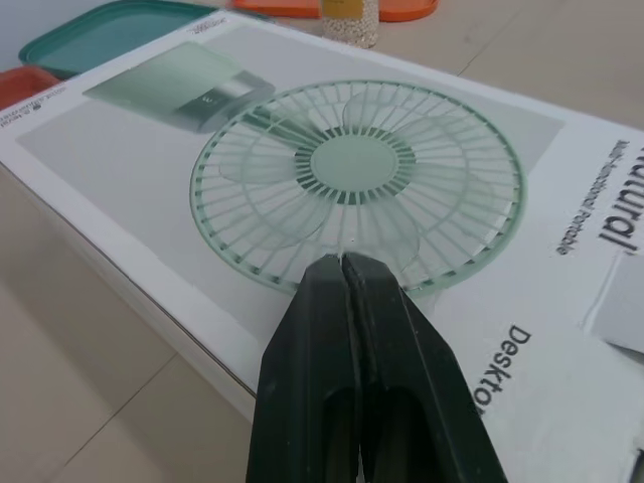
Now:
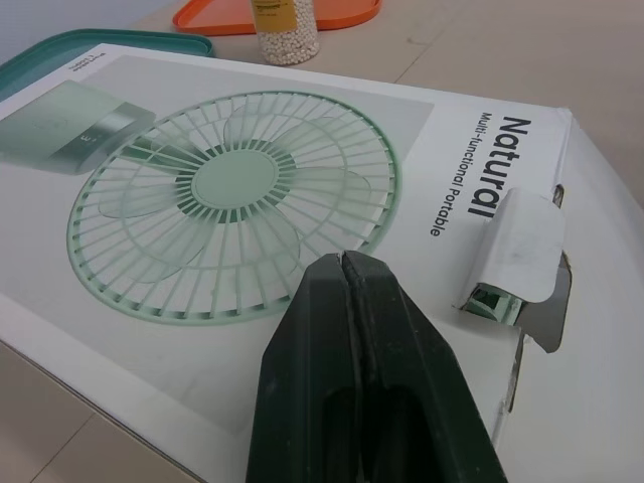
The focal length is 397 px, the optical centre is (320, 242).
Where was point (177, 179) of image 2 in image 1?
[296, 154]
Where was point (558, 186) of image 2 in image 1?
out of view
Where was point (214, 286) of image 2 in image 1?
hidden
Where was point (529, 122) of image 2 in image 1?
out of view
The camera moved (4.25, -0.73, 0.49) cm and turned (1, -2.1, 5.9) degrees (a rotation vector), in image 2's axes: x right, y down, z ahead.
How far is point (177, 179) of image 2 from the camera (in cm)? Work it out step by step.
Same point in image 1: (296, 154)
Lens distortion: small
Corrected for the turn = (296, 154) rotated by (-1, 2.1, -5.9) degrees = (302, 164)
Parallax in x = 302 - 177 = 125 px
Pixels from centre = 302 - 320 = -18 px
Depth = (focal length * move right - pixels from centre * move ahead) / parallax = (397 * 4.25 - (-18) * 0.49) / 125 = (1687.25 - (-8.82)) / 125 = 1696.07 / 125 = 13.6 cm
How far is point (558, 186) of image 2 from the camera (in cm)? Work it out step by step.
Same point in image 1: out of view, so can't triangulate
Depth by eye ≈ 12.0 cm
